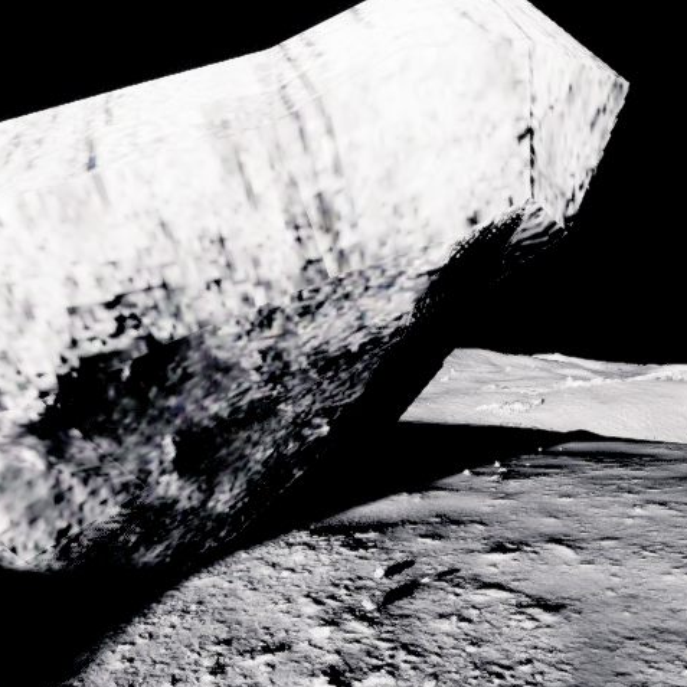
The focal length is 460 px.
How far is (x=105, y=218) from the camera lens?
1.39 metres

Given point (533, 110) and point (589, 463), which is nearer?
point (533, 110)

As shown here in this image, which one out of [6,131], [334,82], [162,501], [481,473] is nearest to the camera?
[334,82]

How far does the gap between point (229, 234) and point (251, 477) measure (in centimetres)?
117

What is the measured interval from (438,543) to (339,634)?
0.86m

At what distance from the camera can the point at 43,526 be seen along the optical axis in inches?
62.8

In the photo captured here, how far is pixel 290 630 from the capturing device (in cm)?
155

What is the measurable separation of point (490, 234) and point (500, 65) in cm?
49

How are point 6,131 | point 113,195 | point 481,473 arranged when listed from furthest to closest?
point 481,473 → point 6,131 → point 113,195

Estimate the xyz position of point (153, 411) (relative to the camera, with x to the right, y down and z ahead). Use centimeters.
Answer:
(-70, 25, 163)

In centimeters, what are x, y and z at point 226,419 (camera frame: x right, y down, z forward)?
(-48, 32, 185)

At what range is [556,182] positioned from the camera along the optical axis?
171 centimetres

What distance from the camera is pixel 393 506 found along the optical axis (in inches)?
116

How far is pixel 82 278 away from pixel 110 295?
91 mm

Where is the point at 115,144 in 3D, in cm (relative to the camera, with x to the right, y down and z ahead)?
(-72, -62, 146)

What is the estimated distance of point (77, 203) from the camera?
53.3 inches

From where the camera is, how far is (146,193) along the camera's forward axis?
1.40 meters

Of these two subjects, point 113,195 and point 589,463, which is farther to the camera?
point 589,463

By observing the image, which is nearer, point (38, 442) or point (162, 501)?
point (38, 442)

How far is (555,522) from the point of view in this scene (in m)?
2.36

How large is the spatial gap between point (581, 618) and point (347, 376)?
1181 mm

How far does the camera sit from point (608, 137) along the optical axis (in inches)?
70.8

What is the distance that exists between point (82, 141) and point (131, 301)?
1.75 ft
